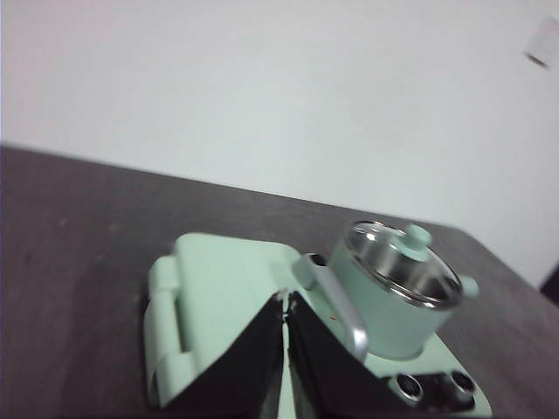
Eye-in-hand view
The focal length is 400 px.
Q1. How much does the wrist need to advance for the fingertips to be even with the lid (cm)? Reply in plain English.
A1. 32.4 cm more.

Q2. How much does the wrist need to advance for the fingertips to be even with the mint-green cylindrical steamer pot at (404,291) (cm)? Reply in plain English.
A2. 25.9 cm more.

Q3. Does the lid appear on the left or right relative to the tool tip? Reply in plain English.
A3. Looks like right.

Q4. Determine the left-right offset of the mint-green cylindrical steamer pot from the fingertips. I need it in cm. Reply in plain English.
A4. Probably 12.5 cm right.

